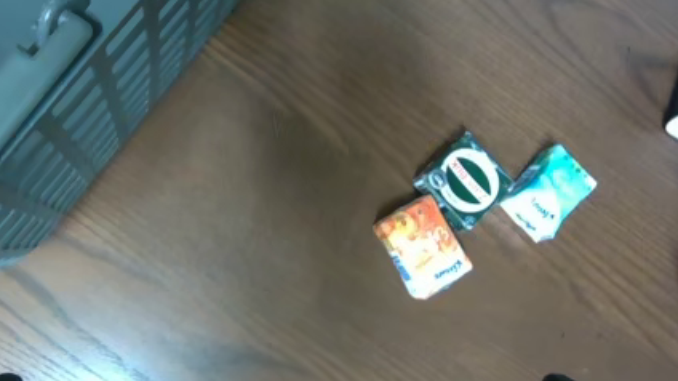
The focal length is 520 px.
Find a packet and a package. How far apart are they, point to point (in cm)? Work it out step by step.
Packet: pixel (554, 186), depth ≈ 45.1 cm
Package: pixel (416, 236), depth ≈ 42.8 cm
Difference across the image ≈ 13.4 cm
Depth difference = 45.1 − 42.8 = 2.3 cm
Distance = √(difference across the image² + depth difference²) = √(13.4² + 2.3²) = 13.6 cm
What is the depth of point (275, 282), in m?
0.44
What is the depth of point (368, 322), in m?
0.45
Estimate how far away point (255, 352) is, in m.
0.43
